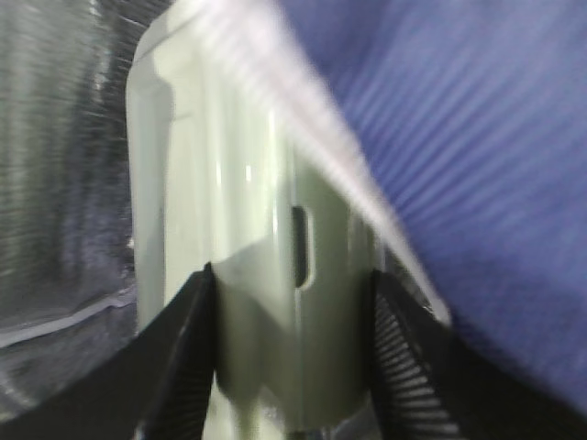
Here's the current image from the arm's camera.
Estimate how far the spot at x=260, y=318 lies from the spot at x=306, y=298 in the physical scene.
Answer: 1.2 cm
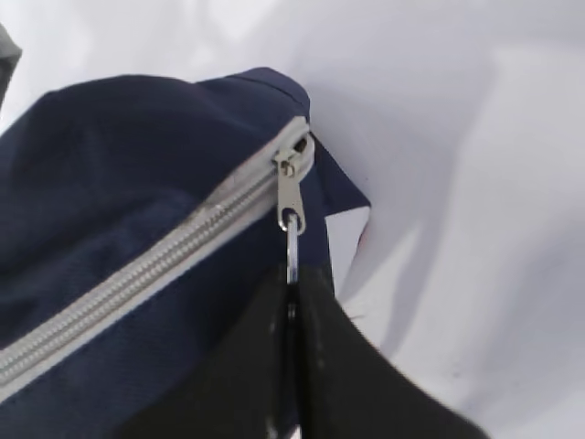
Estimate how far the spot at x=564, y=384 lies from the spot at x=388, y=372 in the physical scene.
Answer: 22.5 cm
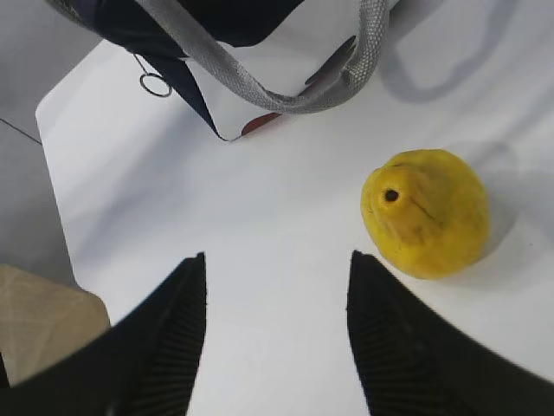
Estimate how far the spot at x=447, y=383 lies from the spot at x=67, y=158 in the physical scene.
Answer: 56.5 cm
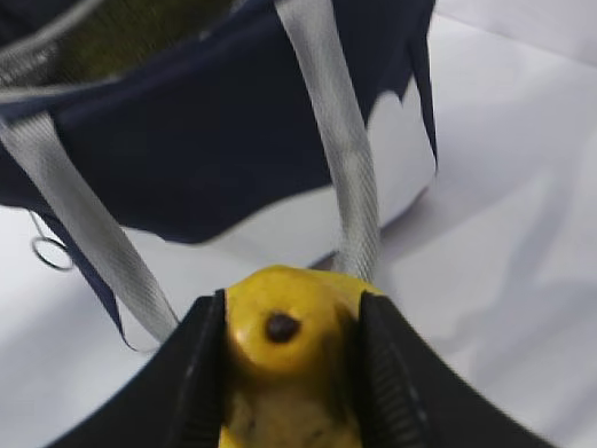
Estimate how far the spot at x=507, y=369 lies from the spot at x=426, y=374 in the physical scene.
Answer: 23.5 cm
